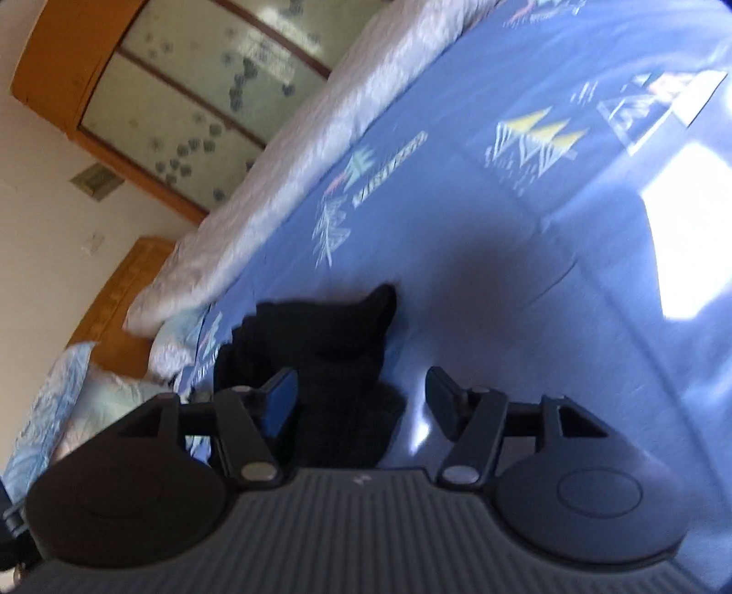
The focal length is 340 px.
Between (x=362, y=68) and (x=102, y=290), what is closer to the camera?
(x=362, y=68)

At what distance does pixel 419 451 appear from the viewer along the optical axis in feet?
0.630

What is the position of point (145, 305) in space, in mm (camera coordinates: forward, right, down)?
(1067, -792, 56)

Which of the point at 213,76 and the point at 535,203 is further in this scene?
the point at 213,76

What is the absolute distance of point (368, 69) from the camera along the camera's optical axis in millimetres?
679

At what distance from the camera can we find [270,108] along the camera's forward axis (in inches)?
67.94

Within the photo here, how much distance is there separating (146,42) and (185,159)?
0.844 m

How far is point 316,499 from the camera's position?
0.160 feet

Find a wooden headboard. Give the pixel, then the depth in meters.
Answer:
(124,293), 1.207 meters

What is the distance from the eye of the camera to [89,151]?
152.6cm

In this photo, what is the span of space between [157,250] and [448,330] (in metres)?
1.694

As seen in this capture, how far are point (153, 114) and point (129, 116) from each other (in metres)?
0.176

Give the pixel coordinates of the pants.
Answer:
(330, 347)

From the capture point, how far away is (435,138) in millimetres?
418

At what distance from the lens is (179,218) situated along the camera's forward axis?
1.901 metres

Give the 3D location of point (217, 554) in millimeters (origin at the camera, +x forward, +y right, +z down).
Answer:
(35, -21, 38)

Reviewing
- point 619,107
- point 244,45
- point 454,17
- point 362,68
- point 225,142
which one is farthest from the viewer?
point 225,142

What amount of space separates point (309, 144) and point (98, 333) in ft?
3.418

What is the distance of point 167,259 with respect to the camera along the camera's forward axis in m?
1.468
